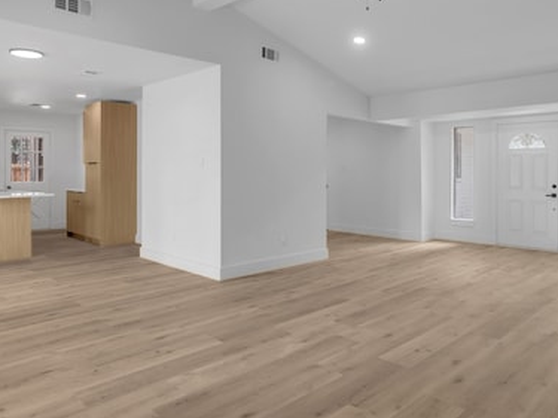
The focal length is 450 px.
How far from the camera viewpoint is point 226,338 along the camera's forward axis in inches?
141

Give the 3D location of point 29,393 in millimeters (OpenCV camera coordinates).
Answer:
(-1445, 1054, 2725)

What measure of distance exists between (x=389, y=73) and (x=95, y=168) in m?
5.27

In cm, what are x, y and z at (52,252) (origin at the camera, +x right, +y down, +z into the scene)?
(-360, 66, 728)

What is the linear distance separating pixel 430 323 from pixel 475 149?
5.21m

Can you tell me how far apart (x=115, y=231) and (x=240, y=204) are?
3435 millimetres

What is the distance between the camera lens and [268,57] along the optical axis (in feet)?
19.0

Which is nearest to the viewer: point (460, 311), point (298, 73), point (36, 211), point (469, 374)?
point (469, 374)

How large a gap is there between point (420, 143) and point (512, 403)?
625 cm

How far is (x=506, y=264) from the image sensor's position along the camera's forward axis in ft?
20.9

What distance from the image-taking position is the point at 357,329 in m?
3.78

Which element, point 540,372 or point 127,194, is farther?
point 127,194

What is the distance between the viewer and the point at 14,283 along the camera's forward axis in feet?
17.3

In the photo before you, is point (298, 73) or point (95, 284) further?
point (298, 73)

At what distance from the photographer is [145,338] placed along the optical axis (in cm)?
358

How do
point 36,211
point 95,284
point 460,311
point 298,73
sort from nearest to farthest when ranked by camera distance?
point 460,311
point 95,284
point 298,73
point 36,211

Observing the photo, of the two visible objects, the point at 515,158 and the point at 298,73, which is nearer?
the point at 298,73

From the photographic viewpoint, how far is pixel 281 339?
11.6ft

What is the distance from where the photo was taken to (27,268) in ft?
19.9

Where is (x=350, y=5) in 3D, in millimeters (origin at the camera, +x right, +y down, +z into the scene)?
(822, -2351, 4949)

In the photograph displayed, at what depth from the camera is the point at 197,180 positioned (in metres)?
5.72

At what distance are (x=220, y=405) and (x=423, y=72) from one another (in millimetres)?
5699

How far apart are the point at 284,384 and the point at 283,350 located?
20.1 inches
